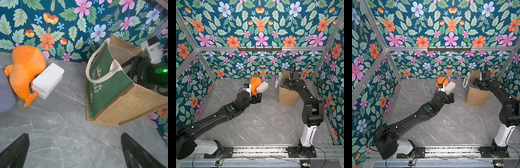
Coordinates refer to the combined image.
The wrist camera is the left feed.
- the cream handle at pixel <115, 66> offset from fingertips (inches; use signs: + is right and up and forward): 4.3, 0.5, 7.6
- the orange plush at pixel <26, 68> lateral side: left
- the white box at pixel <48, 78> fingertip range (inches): 11.7
